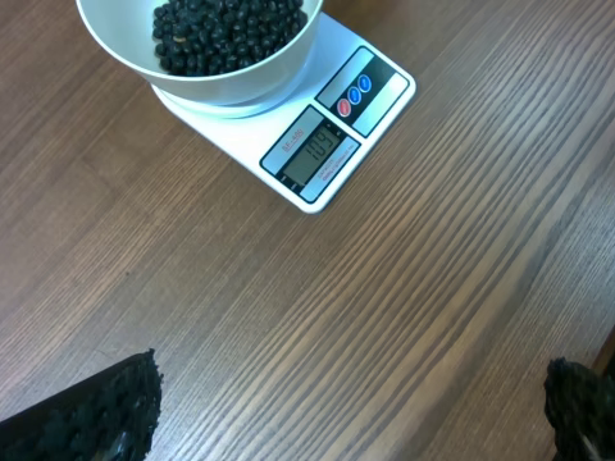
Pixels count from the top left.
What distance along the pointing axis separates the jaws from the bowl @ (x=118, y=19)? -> 10.4 in.
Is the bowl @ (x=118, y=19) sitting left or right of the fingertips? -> Left.
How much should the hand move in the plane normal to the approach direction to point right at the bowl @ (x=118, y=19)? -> 7.0 in to the left and 3.1 in up.
